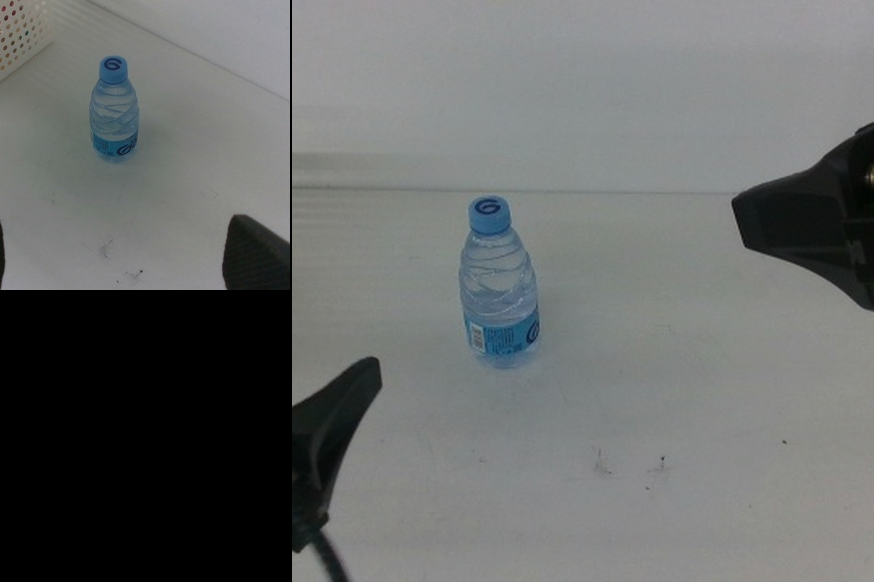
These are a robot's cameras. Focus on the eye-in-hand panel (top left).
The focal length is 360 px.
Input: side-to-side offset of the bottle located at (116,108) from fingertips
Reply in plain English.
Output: 1.9 centimetres right, roughly.
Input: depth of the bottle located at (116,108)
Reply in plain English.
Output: That's 44.0 centimetres.
